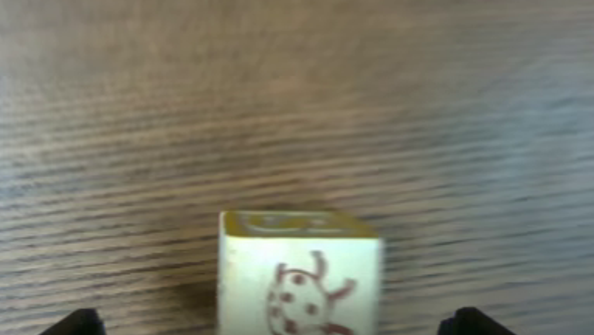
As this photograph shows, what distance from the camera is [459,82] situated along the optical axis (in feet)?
0.420

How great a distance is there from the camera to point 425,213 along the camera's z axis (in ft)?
0.424

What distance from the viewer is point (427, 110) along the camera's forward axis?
127mm

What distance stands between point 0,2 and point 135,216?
0.055m

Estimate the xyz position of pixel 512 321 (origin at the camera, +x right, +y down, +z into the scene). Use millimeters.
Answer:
(58, 41, 137)

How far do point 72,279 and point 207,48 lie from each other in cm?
6.2

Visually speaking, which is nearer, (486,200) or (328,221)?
(328,221)

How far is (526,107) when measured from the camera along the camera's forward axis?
0.433ft

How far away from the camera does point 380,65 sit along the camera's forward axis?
0.405 ft

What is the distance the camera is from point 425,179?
129 millimetres

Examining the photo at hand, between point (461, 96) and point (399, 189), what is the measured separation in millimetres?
28

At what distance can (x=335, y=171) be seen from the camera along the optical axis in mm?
124

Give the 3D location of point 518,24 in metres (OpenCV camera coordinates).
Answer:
(0.057, -0.037, 0.130)

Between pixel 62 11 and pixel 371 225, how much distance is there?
0.288ft

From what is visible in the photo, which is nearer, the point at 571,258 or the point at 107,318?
the point at 107,318

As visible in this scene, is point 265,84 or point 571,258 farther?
point 571,258

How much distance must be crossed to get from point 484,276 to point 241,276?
74mm

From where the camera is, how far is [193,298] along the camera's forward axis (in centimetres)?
12.0

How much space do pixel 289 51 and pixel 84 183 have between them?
0.056 meters

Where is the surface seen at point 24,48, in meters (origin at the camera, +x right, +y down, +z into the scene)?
(-0.060, -0.026, 0.108)

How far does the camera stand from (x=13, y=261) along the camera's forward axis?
0.111 m
